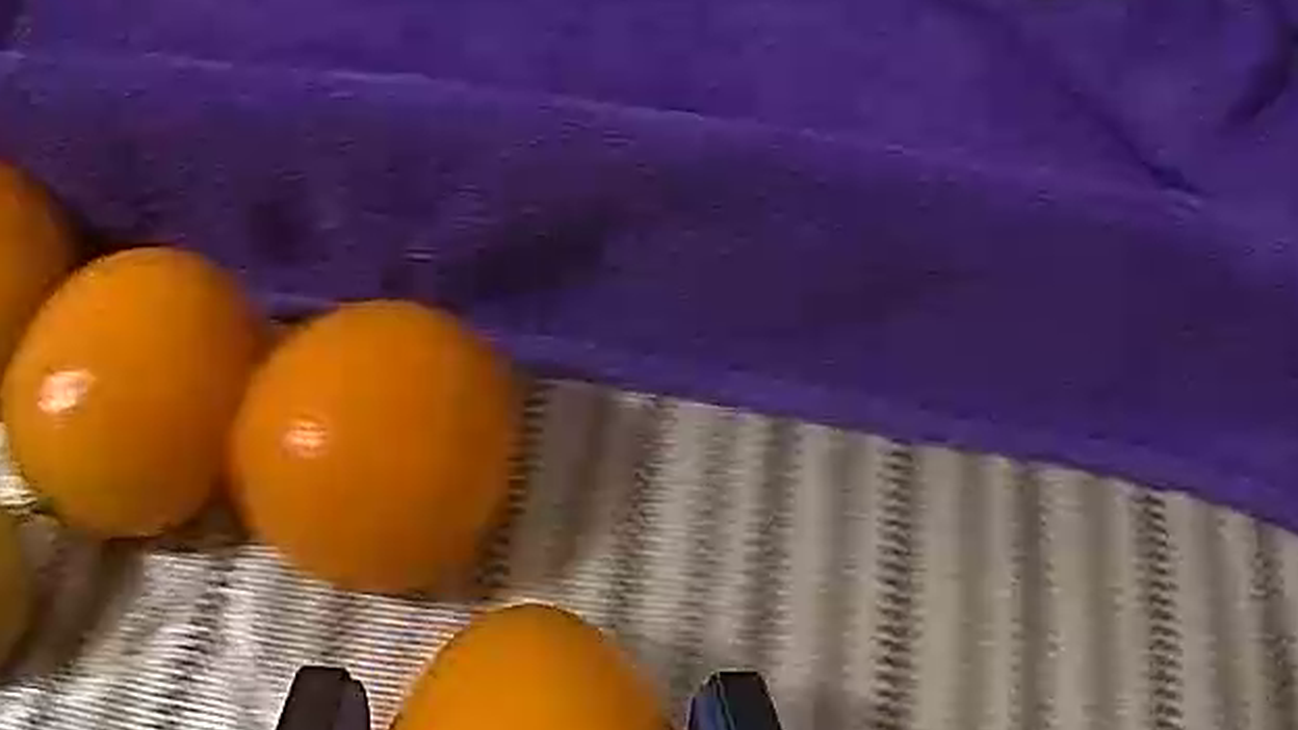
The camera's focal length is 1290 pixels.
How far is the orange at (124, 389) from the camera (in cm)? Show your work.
Real size ≈ 3.4 cm
Opposite edges: (81, 528), (168, 248)
Apparent size = √((168 − 81)² + (528 − 248)²) = 293 px
Depth = focal length × real size ÷ apparent size = 1290 × 3.4 ÷ 293 = 15.0 cm
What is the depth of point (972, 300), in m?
0.139
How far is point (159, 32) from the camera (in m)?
0.216
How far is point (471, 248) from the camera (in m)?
0.155
